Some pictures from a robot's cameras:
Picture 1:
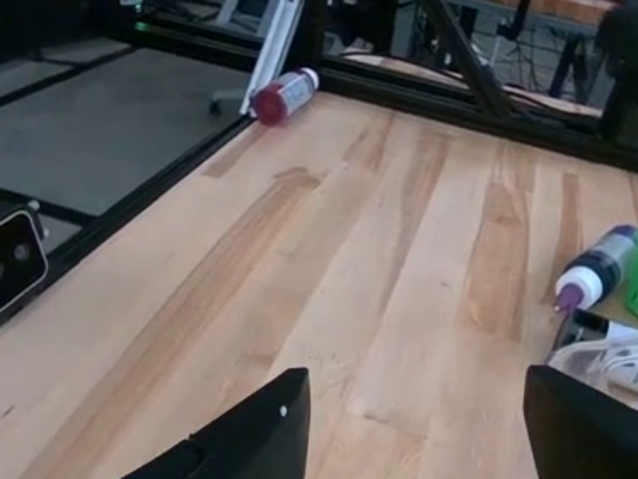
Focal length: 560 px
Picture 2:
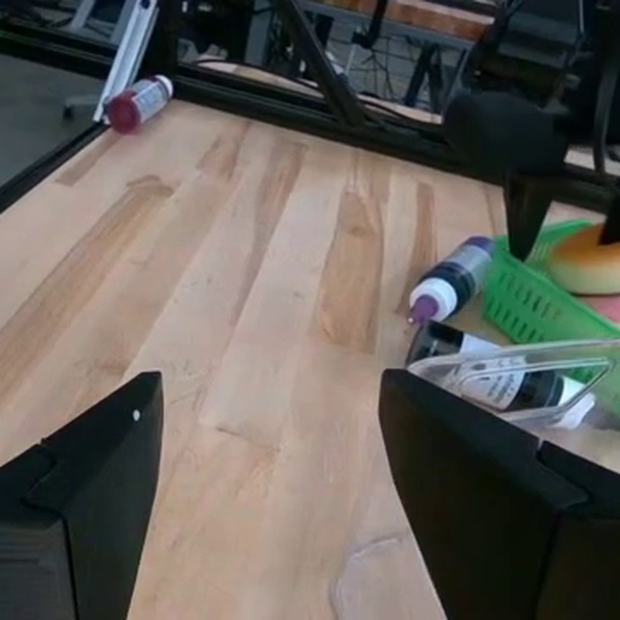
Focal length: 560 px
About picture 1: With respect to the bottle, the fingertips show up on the left side of the frame.
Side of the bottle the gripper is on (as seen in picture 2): left
